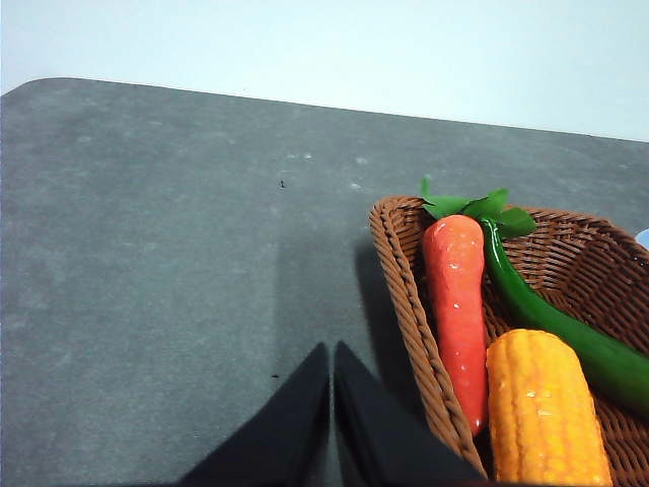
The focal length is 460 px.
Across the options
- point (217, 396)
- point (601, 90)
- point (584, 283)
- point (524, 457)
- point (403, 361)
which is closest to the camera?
point (524, 457)

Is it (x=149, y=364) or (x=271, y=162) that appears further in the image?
(x=271, y=162)

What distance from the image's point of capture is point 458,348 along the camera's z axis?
0.252 metres

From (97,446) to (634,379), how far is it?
275mm

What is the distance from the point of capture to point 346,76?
2.312 ft

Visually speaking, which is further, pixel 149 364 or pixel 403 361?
pixel 403 361

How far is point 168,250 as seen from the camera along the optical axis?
0.355 meters

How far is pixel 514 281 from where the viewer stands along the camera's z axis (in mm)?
313

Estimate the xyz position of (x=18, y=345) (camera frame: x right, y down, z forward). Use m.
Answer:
(-0.180, 0.058, 0.260)

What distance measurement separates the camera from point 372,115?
2.420ft

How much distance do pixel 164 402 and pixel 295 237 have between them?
18.5 cm

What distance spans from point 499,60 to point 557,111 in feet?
0.475

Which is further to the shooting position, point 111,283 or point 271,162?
point 271,162

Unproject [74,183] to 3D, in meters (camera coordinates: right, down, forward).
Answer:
(-0.238, -0.054, 0.419)

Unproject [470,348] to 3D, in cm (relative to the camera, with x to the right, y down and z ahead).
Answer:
(7.2, 5.8, 25.2)

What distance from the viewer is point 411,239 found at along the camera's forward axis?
0.338 meters

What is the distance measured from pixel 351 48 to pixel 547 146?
0.337 metres

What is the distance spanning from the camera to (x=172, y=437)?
0.747ft

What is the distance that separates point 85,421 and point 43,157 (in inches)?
12.76

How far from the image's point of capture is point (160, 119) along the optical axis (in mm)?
587

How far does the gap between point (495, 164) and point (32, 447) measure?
57.5cm

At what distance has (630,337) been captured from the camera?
30.5 cm

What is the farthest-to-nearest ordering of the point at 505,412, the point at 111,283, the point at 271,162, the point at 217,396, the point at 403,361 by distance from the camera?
the point at 271,162, the point at 111,283, the point at 403,361, the point at 217,396, the point at 505,412
